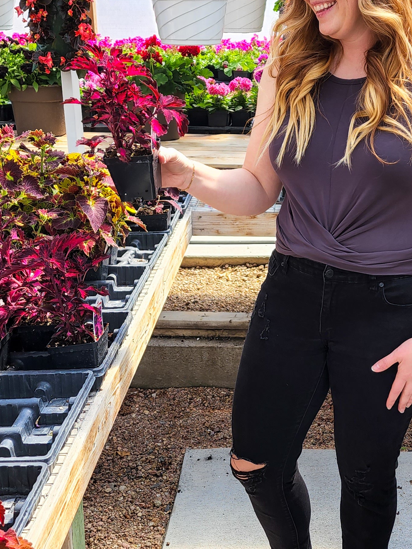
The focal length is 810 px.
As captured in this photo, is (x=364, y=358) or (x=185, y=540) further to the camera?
(x=185, y=540)

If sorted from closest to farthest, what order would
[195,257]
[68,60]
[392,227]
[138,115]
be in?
[392,227] < [138,115] < [68,60] < [195,257]

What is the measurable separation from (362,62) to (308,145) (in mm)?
185

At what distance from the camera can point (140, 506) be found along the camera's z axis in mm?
2534

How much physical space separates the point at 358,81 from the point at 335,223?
0.87ft

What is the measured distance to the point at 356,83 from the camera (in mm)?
1461

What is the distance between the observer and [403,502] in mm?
2412

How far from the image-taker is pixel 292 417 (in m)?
1.60

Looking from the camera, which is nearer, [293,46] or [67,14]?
[293,46]

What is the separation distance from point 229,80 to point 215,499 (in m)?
4.10

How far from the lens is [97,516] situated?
250 centimetres

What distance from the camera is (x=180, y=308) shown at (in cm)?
353

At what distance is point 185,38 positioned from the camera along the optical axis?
9.27ft

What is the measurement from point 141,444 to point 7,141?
1.29 m

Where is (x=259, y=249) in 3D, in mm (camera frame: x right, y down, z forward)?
(271, -125, 4065)

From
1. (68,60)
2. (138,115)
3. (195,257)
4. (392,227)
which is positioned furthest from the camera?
(195,257)

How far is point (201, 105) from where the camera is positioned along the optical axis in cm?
546

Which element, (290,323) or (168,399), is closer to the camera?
(290,323)

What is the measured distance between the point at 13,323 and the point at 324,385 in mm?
608

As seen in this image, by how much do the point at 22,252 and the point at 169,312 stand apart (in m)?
1.71

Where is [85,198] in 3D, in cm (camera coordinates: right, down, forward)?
(-24, -15, 166)

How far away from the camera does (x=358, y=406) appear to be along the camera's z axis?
59.1 inches

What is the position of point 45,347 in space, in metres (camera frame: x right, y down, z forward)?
(-0.30, 0.14, 1.55)
